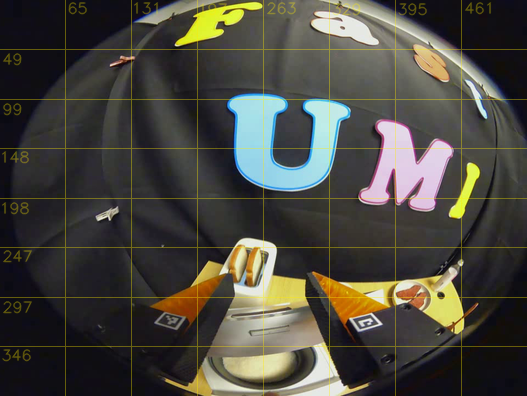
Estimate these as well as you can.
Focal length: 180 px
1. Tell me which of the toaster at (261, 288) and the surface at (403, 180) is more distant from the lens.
The surface at (403, 180).
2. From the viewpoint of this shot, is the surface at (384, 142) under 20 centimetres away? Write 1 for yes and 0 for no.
0
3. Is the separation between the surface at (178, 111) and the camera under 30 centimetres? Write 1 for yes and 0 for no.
0
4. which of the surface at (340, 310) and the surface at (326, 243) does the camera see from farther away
The surface at (326, 243).
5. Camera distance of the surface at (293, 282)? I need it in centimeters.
54.2 centimetres.
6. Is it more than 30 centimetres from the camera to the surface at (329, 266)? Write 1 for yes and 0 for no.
1
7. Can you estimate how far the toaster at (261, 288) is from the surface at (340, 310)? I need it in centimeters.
33.4 centimetres.
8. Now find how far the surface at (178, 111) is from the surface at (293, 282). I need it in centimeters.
75.0 centimetres.
